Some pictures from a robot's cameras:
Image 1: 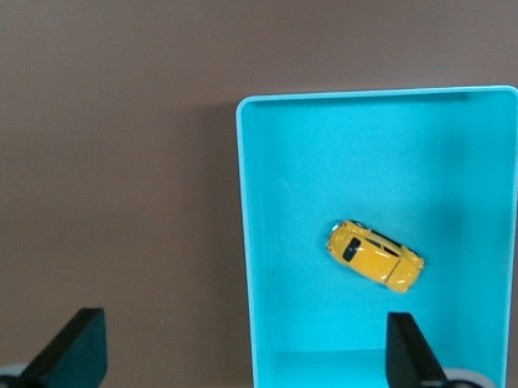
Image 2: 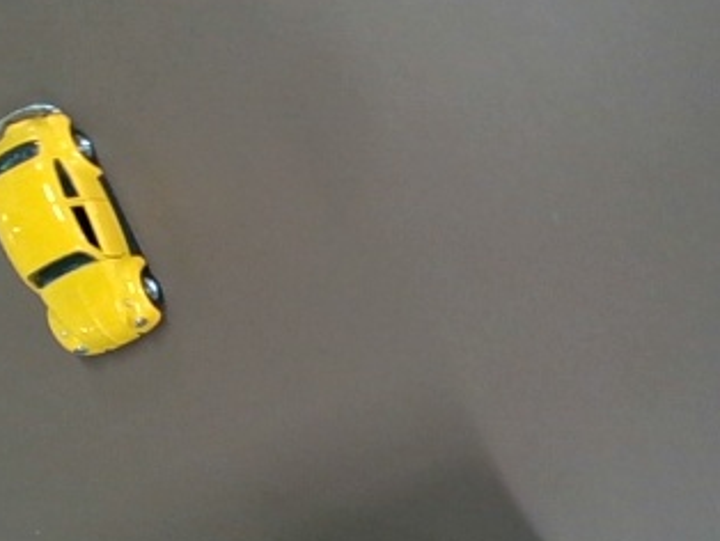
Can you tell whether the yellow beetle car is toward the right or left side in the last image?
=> left
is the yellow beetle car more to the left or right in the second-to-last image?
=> right
